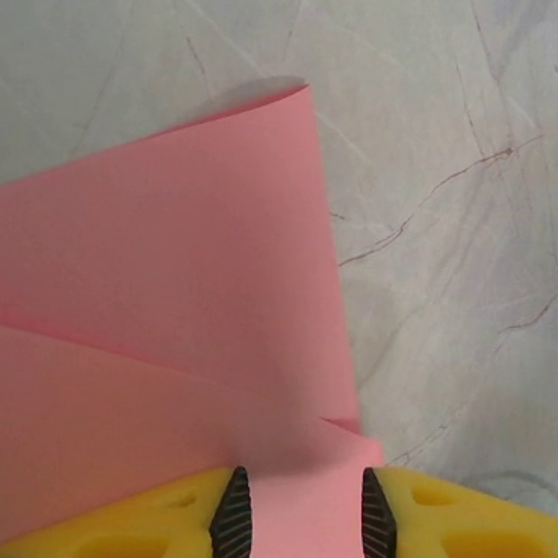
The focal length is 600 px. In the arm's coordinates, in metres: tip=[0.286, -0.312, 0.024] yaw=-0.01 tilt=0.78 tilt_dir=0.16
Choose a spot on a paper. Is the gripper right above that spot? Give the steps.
Paper: at (105, 327)
Spot straight below the gripper: (269, 475)
Gap right in the image ≈ -0.025 m
Gap up in the image ≈ 0.035 m
Image right, in the arm's axes = (cos(yaw), sin(yaw)) = (cos(-0.01), sin(-0.01)) = (1.000, -0.010)
Image up, in the arm's axes = (-sin(yaw), cos(yaw)) = (0.010, 1.000)
Move = gap right · image right + gap up · image up = -0.025 · (1.000, -0.010) + 0.035 · (0.010, 1.000) = (-0.025, 0.035) m
New position = tip + move = (0.286, -0.312) + (-0.025, 0.035) = (0.261, -0.277) m
Distance to move = √((-0.025)² + 0.035²) = 0.043 m
Lined up (within 0.02 m)? 0.043 ≥ 0.02, so no
